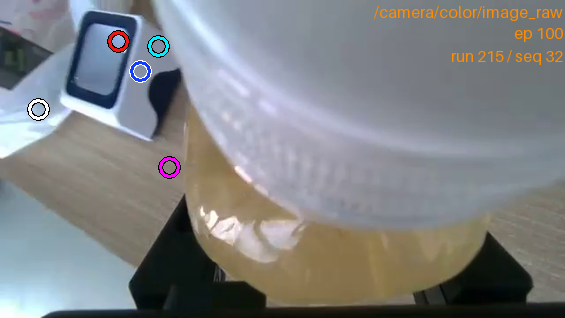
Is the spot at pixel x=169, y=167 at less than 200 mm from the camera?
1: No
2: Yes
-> 1: No
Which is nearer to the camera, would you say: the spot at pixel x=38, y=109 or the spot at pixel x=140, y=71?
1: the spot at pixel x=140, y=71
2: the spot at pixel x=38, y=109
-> 1: the spot at pixel x=140, y=71
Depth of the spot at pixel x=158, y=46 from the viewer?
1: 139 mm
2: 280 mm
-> 2: 280 mm
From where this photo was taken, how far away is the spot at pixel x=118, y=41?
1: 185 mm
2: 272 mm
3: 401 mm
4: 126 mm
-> 2: 272 mm
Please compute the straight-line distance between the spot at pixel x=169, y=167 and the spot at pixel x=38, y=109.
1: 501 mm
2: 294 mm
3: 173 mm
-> 3: 173 mm
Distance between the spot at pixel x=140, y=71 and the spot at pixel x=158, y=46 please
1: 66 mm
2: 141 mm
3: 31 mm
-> 3: 31 mm
